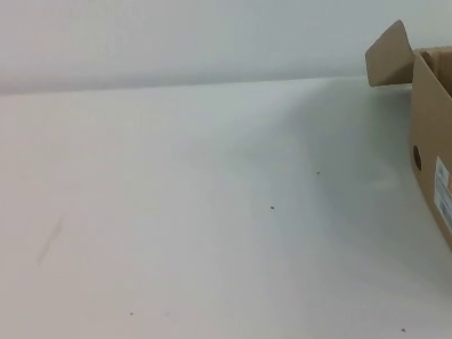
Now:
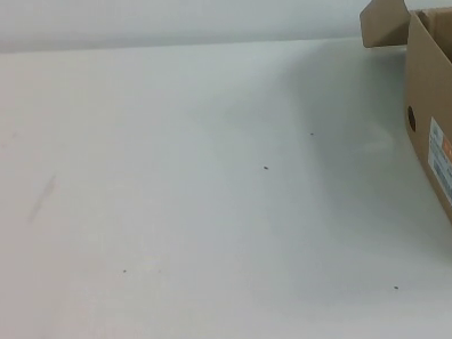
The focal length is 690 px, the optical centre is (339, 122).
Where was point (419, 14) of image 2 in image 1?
[423, 54]
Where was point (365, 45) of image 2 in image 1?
[371, 83]
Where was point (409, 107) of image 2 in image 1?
[414, 147]
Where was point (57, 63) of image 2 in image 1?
[66, 104]
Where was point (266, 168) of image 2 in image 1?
[273, 208]
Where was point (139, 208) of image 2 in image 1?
[147, 249]
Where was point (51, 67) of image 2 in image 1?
[61, 108]
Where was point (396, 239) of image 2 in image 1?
[403, 279]
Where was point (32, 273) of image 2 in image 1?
[40, 316]
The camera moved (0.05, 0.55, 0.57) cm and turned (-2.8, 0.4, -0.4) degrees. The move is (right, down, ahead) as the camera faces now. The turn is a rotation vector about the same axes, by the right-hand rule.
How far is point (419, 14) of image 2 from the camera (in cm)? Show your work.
Same point in image 1: (423, 54)
Lens distortion: small
Without the rotation = (423, 54) rotated by (2.8, -0.4, 0.4) degrees = (419, 20)
Shift in y = 20 - 14 = 6 px, too small to triangulate
Depth by eye ≈ 64.3 cm
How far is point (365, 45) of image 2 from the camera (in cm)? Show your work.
Same point in image 1: (371, 83)
Lens distortion: small
Without the rotation = (371, 83) rotated by (2.8, -0.4, 0.4) degrees = (367, 49)
Shift in y = 49 - 45 = 4 px, too small to triangulate
Depth by eye ≈ 84.2 cm
